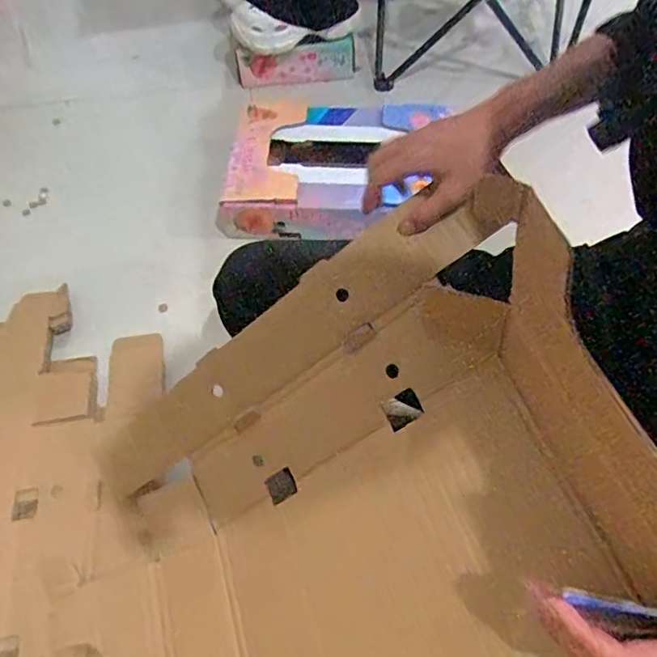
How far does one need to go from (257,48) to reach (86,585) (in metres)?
0.986

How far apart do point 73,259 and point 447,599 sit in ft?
2.894

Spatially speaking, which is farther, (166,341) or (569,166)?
(166,341)

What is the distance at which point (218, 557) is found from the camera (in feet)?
2.133

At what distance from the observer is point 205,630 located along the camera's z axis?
24.62 inches

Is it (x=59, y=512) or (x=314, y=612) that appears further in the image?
(x=59, y=512)

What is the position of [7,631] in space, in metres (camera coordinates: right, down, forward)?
(-0.377, 0.356, 0.645)

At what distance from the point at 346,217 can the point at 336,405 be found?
42.4 centimetres

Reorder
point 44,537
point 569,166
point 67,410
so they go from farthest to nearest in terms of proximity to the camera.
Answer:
point 67,410 > point 44,537 > point 569,166

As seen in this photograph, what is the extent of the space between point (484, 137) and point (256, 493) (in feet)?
1.495

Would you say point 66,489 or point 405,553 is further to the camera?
point 66,489

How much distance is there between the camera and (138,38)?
1083 mm

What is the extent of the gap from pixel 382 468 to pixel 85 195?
32.24 inches

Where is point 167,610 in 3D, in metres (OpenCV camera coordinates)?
(-0.191, 0.334, 0.649)

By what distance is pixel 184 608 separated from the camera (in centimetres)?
64.5

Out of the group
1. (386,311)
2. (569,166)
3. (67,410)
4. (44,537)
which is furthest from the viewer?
(67,410)

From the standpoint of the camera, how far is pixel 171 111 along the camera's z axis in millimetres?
1108

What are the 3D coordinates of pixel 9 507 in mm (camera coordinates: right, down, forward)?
(-423, 237, 726)

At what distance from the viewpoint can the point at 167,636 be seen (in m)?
0.635

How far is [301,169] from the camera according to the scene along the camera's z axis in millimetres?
939

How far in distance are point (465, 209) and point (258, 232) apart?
497mm

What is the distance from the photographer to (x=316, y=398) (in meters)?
0.608

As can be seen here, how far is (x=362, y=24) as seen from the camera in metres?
1.158
